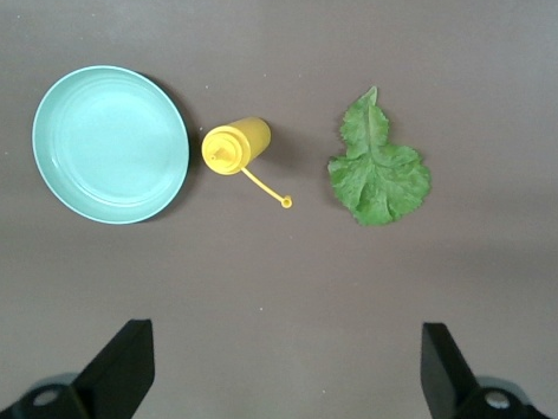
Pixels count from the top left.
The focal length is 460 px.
Question: If a line-scan sensor read this frame column by column starting from the left edge, which would it capture first, the yellow squeeze bottle near x=231, y=146 or the leaf?
Answer: the yellow squeeze bottle

Question: If I exchange the positions of the leaf and the yellow squeeze bottle near x=231, y=146, which way does the yellow squeeze bottle near x=231, y=146 travel in this photo, right or left?
Answer: right

